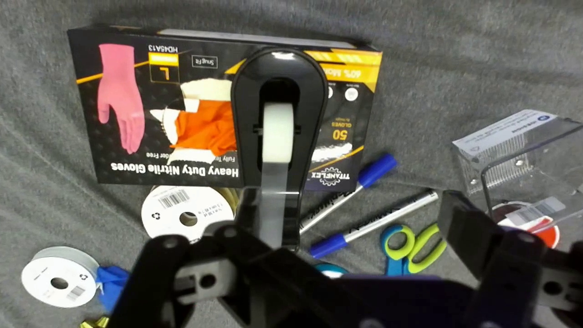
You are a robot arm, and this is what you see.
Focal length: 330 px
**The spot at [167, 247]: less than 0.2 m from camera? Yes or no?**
Yes.

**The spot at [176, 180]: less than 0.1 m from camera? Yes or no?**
No.

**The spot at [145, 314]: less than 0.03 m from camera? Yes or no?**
No.

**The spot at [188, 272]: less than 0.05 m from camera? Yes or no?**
No.

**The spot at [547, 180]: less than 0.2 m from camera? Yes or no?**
No.

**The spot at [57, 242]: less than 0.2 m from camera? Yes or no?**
No.

